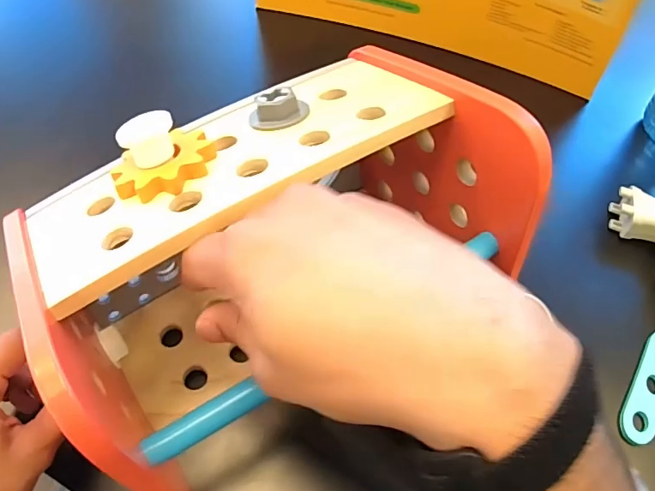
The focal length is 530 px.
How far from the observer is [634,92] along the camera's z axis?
506mm

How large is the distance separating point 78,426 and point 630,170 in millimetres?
557

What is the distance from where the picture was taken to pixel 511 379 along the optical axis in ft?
0.448

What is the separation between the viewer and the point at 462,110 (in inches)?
10.51

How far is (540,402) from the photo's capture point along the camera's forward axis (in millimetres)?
137

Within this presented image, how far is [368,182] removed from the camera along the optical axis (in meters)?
0.397

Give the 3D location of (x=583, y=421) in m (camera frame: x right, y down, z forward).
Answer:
(0.081, 0.052, 0.144)

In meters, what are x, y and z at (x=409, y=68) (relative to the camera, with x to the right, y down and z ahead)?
(0.048, -0.104, 0.294)

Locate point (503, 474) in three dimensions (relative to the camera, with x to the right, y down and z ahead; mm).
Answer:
(52, 65, 137)

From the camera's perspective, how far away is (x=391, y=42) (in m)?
0.579

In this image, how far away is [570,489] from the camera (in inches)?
5.41

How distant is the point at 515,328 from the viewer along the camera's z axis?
0.468 ft

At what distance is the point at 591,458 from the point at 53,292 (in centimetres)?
21.4

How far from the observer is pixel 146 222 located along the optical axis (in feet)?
0.746
